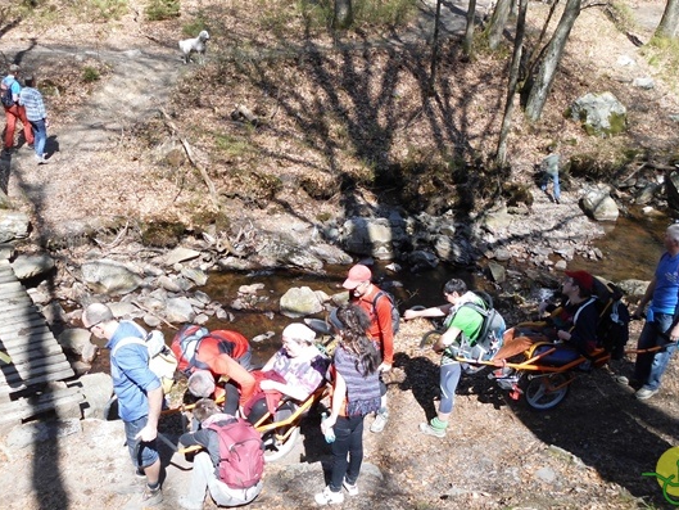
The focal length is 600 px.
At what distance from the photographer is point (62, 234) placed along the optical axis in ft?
38.1

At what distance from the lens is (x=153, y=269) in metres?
11.7

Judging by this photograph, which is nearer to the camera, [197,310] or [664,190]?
[197,310]

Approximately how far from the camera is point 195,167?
1422 cm

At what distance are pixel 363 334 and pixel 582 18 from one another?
24379mm

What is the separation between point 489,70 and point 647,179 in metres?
6.52

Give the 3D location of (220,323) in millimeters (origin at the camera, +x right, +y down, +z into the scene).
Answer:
(-2147, 1222, 10637)

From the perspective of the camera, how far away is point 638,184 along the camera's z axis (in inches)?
694

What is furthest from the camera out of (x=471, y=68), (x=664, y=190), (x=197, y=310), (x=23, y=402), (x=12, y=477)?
(x=471, y=68)

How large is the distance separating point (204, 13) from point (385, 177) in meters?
10.9

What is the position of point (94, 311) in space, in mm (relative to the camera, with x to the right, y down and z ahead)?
(-1846, 425, 4428)

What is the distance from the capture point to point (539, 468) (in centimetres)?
592

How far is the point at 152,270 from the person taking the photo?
1171 centimetres

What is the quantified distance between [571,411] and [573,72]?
17.9m

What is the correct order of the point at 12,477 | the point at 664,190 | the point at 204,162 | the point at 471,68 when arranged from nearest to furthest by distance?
the point at 12,477
the point at 204,162
the point at 664,190
the point at 471,68

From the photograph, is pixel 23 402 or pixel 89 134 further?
pixel 89 134

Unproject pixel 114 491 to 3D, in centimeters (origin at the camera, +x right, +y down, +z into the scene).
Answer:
(-212, 223, 557)

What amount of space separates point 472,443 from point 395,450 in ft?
2.75

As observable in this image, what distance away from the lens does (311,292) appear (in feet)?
37.2

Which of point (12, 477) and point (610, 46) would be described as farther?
point (610, 46)

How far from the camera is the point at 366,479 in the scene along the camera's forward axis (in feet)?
19.1

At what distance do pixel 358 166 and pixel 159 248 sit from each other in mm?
6077

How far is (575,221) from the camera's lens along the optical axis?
51.1 feet
